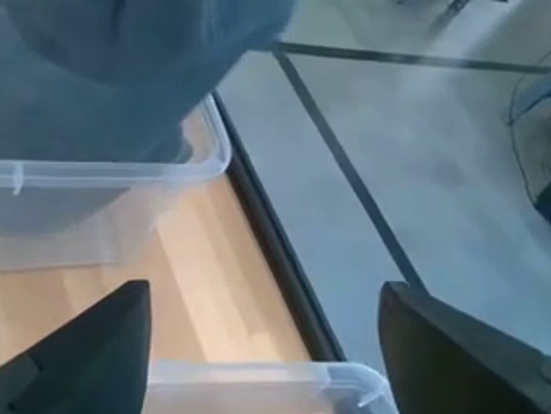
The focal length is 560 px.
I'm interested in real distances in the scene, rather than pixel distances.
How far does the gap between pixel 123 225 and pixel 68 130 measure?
9.3cm

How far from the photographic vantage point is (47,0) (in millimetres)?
248

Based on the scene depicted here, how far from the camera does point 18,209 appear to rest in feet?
1.064

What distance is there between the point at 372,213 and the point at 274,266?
1.588 metres

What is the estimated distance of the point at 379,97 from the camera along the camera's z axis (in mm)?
2568

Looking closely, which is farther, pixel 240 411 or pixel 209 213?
pixel 209 213

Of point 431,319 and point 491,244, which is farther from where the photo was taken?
point 491,244

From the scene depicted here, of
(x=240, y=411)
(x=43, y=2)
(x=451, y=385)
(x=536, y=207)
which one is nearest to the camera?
(x=451, y=385)

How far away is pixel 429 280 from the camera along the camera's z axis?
201.7 cm

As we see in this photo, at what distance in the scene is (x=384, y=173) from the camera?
88.81 inches

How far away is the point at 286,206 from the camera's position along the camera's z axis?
1881 millimetres

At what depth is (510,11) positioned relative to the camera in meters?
4.010

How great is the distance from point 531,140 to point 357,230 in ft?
4.909

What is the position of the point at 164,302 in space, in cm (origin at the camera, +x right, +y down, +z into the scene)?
(-9.2, 7.8, 45.3)

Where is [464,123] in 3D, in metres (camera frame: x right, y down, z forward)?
(0.889, -0.397, 2.792)

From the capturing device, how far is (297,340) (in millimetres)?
498

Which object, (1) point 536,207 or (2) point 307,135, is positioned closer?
(2) point 307,135

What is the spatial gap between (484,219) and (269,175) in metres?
1.018

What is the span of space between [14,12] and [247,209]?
32.2cm

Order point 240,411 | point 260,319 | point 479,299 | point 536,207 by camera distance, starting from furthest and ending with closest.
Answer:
point 536,207
point 479,299
point 260,319
point 240,411

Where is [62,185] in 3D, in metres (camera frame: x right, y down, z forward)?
(-0.117, -0.012, 0.299)

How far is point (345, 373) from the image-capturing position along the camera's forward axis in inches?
12.57

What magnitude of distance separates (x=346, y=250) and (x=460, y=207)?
28.29 inches
